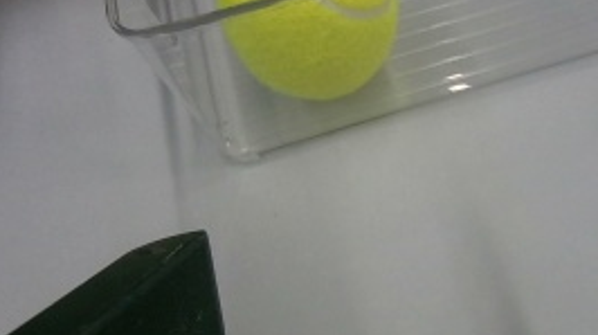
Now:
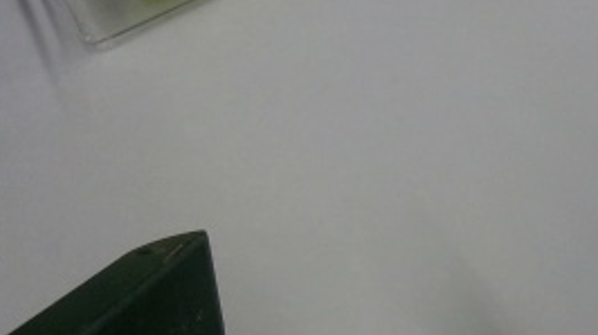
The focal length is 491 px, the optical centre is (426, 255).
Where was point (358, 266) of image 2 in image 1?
out of view
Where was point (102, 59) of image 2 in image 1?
[237, 174]
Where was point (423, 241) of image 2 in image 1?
out of view
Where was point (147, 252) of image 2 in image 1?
on the gripper
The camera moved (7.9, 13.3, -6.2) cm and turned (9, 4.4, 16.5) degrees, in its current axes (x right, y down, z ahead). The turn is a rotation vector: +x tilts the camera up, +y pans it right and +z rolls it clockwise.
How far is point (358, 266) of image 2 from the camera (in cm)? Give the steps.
Same point in image 1: out of view, so can't triangulate
Depth by eye ≈ 19.5 cm
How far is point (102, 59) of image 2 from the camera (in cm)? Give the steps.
Same point in image 1: (237, 174)
Lens distortion: small
Without the rotation = (237, 174) rotated by (-9, -4.4, -16.5) degrees = (189, 313)
Disparity in y = 313 - 59 = 254 px
Pixels from centre = 313 - 255 = 58 px
Depth = (focal length * move down - pixels from centre * move ahead) / disparity = (491 * 13.3 - 58 * (-6.2)) / 254 = (6530.3 - (-359.6)) / 254 = 6889.9 / 254 = 27.1 cm
